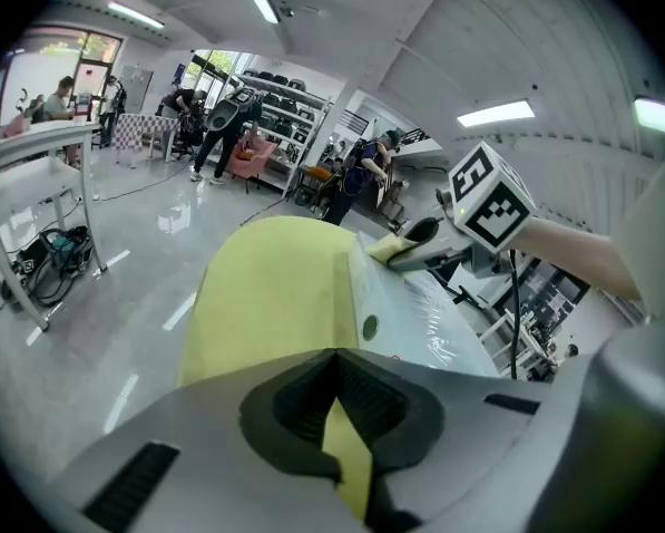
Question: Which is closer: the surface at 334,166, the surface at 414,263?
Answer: The surface at 414,263.

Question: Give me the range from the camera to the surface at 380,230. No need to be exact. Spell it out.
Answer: Three hundred eighty-four centimetres.

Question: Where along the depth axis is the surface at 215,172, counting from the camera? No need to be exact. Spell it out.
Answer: Two hundred six centimetres.

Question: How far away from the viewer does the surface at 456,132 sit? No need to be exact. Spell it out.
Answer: Two hundred thirty-four centimetres.

